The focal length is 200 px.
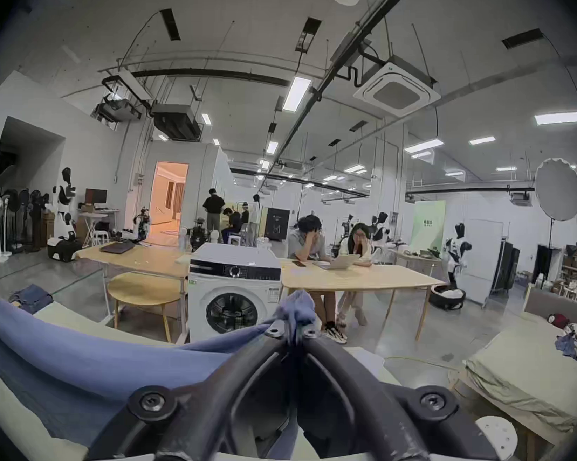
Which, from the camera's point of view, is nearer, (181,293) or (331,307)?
(181,293)

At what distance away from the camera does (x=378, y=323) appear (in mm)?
2208

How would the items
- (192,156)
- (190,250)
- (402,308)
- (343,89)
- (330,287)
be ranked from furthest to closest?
1. (192,156)
2. (343,89)
3. (402,308)
4. (190,250)
5. (330,287)

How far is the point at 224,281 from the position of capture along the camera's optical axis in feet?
3.760

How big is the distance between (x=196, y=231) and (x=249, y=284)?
157.6 centimetres

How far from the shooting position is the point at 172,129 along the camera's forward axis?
172.92 inches

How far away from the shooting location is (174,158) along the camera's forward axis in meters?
5.315

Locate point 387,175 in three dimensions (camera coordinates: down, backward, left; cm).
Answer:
(-187.0, -598.9, -332.4)

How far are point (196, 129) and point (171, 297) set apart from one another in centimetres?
538.2

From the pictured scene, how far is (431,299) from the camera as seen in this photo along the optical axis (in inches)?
112.17

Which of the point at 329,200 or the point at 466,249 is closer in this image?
the point at 466,249

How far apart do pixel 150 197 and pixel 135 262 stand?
5.350 m

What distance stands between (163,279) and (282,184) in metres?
6.840

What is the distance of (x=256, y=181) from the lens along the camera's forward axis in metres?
8.114

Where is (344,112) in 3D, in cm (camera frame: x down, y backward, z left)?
(-409.0, -593.0, -189.7)

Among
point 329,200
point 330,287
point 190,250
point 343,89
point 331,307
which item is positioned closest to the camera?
point 330,287

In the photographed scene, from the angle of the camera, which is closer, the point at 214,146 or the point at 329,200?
the point at 214,146

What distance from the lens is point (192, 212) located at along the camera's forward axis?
219.82 inches

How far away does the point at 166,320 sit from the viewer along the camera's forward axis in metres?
1.254

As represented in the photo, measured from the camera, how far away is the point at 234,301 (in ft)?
3.951

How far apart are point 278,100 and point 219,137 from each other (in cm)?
341.6

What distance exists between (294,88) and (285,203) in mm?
5285

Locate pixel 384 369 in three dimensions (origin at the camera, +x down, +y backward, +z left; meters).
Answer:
(0.612, -0.668, -0.419)
